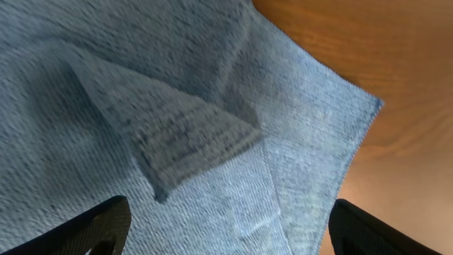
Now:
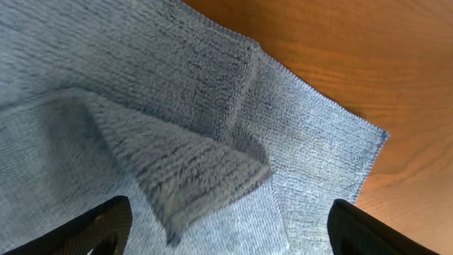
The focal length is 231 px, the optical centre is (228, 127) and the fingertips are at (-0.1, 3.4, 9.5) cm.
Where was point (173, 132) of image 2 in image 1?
[160, 89]
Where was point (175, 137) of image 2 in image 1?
[162, 94]
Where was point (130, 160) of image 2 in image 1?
[114, 111]
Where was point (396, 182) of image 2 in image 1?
[386, 154]
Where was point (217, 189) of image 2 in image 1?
[207, 147]
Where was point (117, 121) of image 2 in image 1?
[100, 73]
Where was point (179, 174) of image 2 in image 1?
[166, 129]
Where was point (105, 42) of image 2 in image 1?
out of view
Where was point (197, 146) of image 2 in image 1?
[186, 104]
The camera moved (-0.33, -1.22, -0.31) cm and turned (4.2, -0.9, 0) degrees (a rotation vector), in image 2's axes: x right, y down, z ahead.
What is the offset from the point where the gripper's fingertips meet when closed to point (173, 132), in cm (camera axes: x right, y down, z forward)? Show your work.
Same point in image 1: (160, 89)
Lens distortion: small
With the camera's turn undone = (160, 89) rotated by (-4.2, 0.9, 0) degrees = (165, 106)
Disparity in y = 106 - 132 = -26 px
Pixels from centre = 106 - 127 = -21 px
Depth = (focal length * move down - pixels from centre * move ahead) / disparity = (231 * (-1.22) - (-21) * (-0.31)) / (-26) = (-281.82 - 6.51) / (-26) = -288.33 / (-26) = 11.1 cm
Right of the camera = (x - centre x) * depth / focal length = (173 - 228) * 11.1 / 231 = -2.6 cm
Down from the camera = (y - centre y) * depth / focal length = (132 - 127) * 11.1 / 231 = 0.2 cm
From the fingertips = (right, down, depth) - fingertips = (-2.6, 0.2, 11.1) - (-0.1, 3.4, 9.5) = (-2.5, -3.2, 1.6) cm
Between the fingers? no
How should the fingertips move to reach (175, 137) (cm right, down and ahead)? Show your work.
Same point in image 1: (162, 94)
Lens distortion: small
With the camera's turn undone = (162, 94) rotated by (-4.2, 0.9, 0) degrees = (166, 111)
Disparity in y = 111 - 137 = -26 px
Pixels from centre = 111 - 127 = -16 px
Depth = (focal length * move down - pixels from centre * move ahead) / disparity = (231 * (-1.22) - (-16) * (-0.31)) / (-26) = (-281.82 - 4.96) / (-26) = -286.78 / (-26) = 11.0 cm
Right of the camera = (x - centre x) * depth / focal length = (175 - 228) * 11.0 / 231 = -2.5 cm
Down from the camera = (y - centre y) * depth / focal length = (137 - 127) * 11.0 / 231 = 0.5 cm
From the fingertips = (right, down, depth) - fingertips = (-2.5, 0.5, 11.0) - (-0.1, 3.4, 9.5) = (-2.4, -2.9, 1.5) cm
Between the fingers? no
